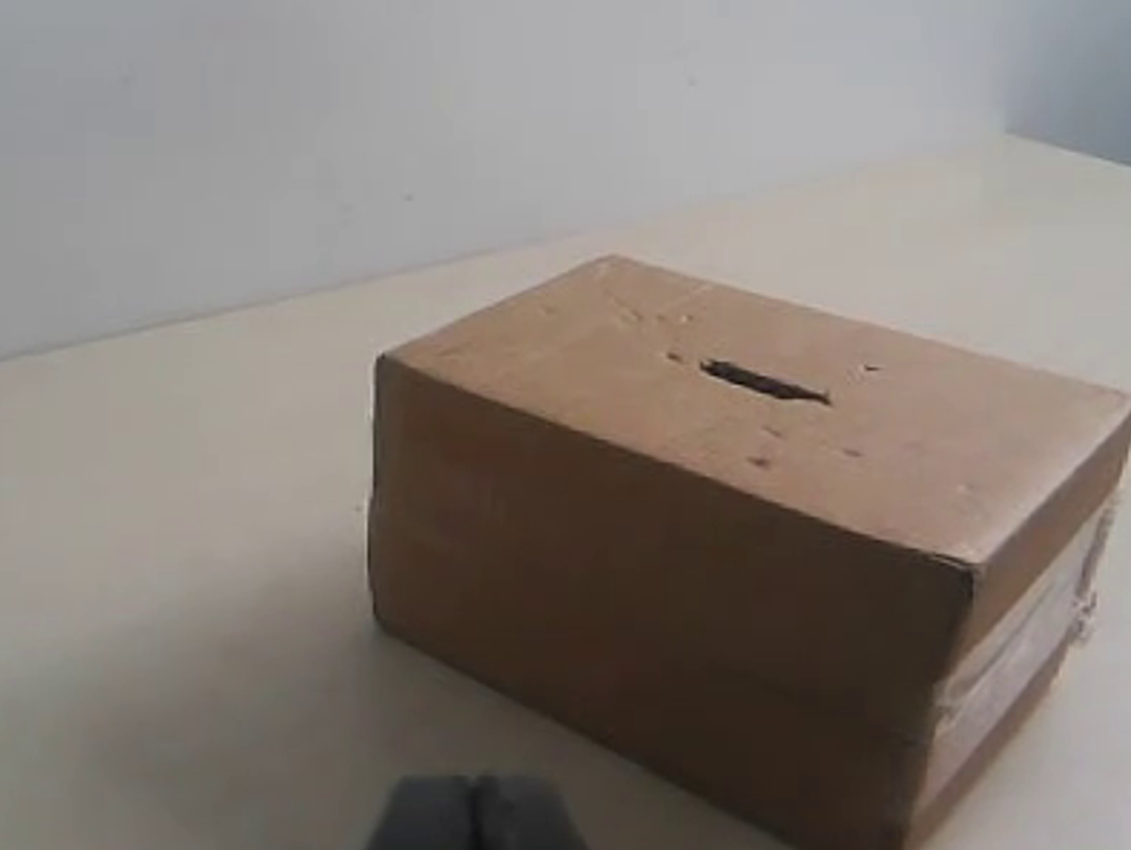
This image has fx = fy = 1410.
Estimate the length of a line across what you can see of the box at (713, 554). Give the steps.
Physical size ≈ 16.4 cm
Edges: (654, 768), (783, 304)
Size in the image = √((783 - 654)² + (768 - 304)²) = 482 px
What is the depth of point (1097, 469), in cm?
41.1
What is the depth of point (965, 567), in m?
0.341
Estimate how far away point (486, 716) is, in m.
0.457
